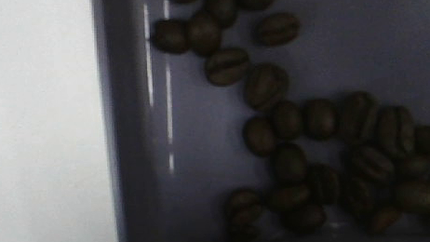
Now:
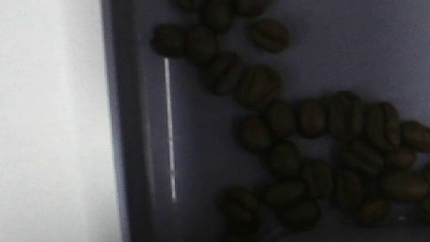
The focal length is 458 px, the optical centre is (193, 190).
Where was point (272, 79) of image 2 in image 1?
moved
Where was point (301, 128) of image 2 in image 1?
moved
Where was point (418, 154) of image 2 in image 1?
moved
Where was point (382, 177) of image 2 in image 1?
moved
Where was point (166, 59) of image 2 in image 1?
moved
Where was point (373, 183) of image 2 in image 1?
moved
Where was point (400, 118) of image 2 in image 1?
moved
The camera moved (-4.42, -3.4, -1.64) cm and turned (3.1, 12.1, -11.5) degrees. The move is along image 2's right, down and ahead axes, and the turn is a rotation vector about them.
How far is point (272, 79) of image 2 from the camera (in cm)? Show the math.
Same point in image 1: it moved, so can't triangulate
Depth by eye ~ 10.9 cm
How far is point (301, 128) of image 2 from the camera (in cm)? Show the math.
Same point in image 1: it moved, so can't triangulate
Depth by eye ~ 11.2 cm
